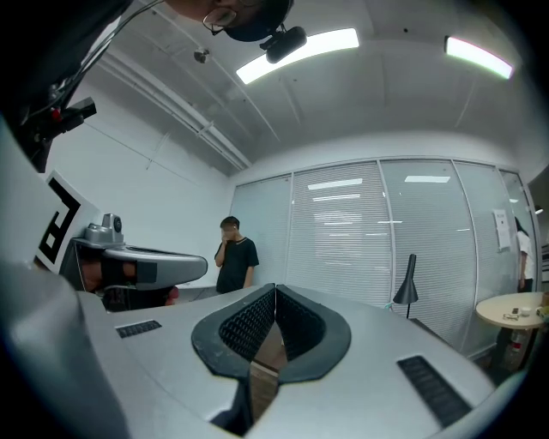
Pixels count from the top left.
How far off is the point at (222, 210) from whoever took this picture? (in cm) roughly 210.8 cm
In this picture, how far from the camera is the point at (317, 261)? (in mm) roughly 1230 mm
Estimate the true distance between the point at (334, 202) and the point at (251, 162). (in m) roughly 1.579 m
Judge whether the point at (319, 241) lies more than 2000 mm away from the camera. no
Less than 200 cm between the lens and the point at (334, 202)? yes
